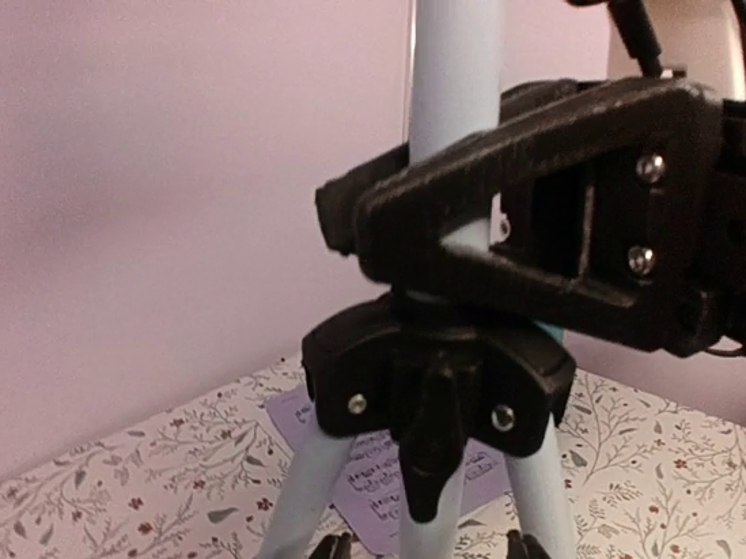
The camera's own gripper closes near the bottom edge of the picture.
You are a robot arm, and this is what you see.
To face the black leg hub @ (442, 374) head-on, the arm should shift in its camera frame up.
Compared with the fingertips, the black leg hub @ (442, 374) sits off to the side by 0.2 centimeters right.
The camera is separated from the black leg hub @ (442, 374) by 8.6 centimeters.
